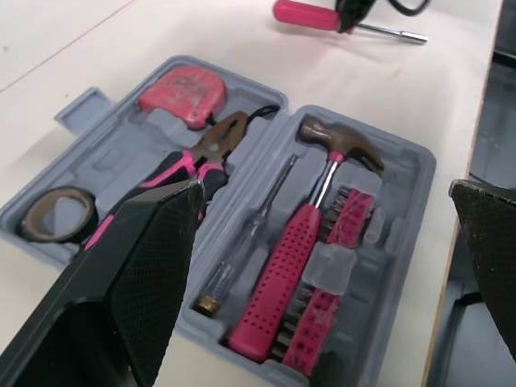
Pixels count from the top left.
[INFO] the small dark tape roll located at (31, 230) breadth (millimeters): 45
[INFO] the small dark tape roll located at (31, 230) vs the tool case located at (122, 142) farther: tool case
